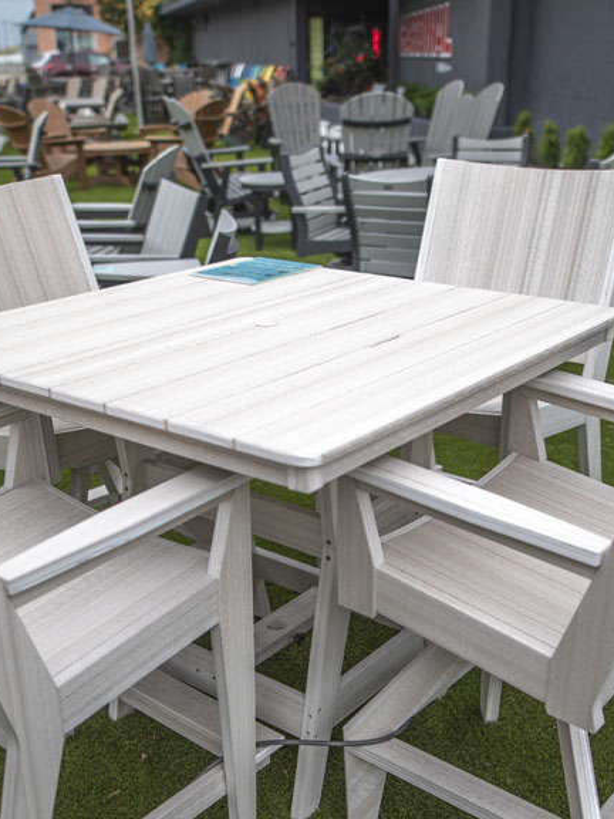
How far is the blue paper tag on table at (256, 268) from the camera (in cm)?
220.5
